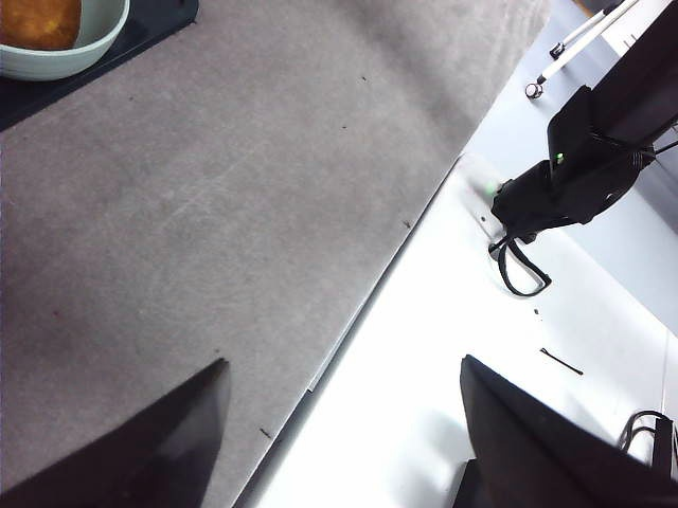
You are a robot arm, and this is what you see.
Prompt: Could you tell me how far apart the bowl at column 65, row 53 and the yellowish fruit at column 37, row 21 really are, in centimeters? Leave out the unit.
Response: 3.3

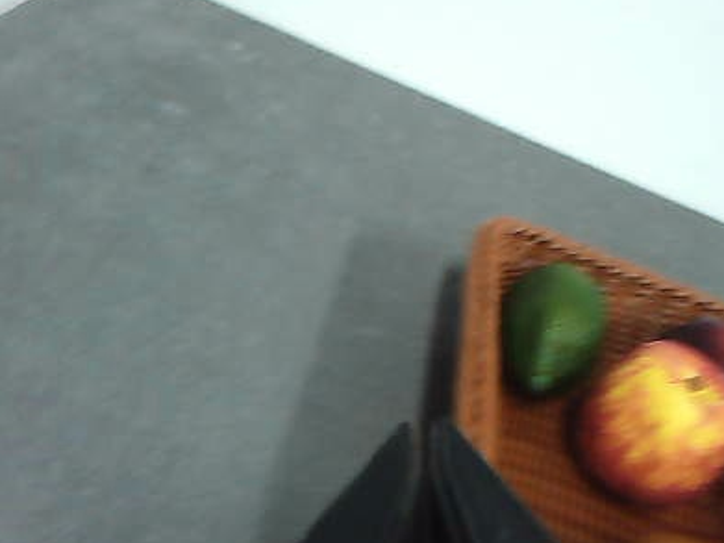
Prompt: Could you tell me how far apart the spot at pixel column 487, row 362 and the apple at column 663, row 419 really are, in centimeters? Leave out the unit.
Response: 8.1

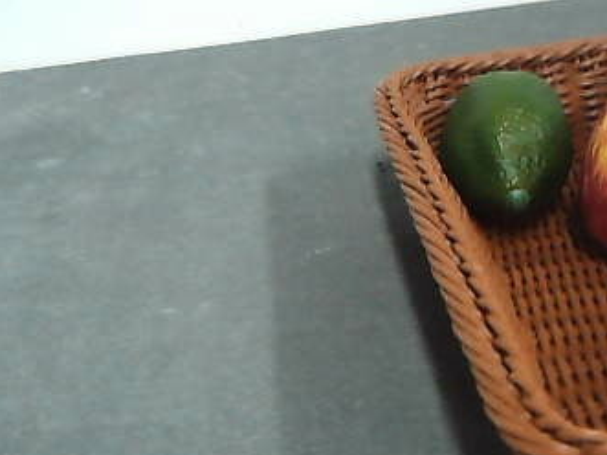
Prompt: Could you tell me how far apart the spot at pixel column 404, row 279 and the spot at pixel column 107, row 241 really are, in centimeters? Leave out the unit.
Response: 16.0

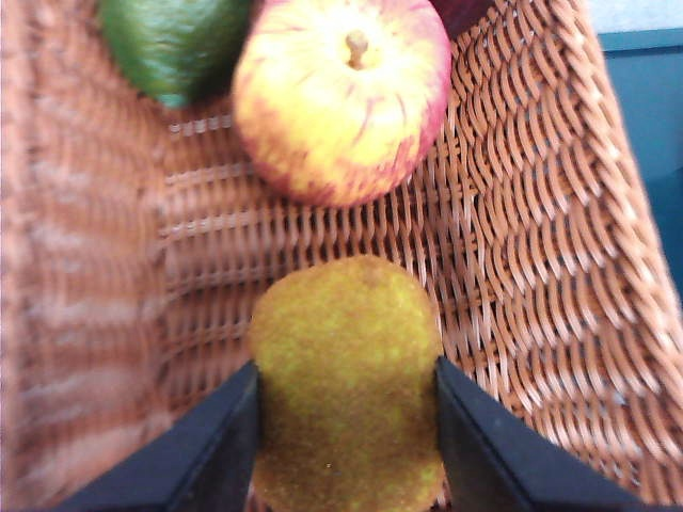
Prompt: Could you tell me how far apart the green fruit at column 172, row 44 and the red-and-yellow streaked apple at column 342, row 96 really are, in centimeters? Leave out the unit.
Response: 6.9

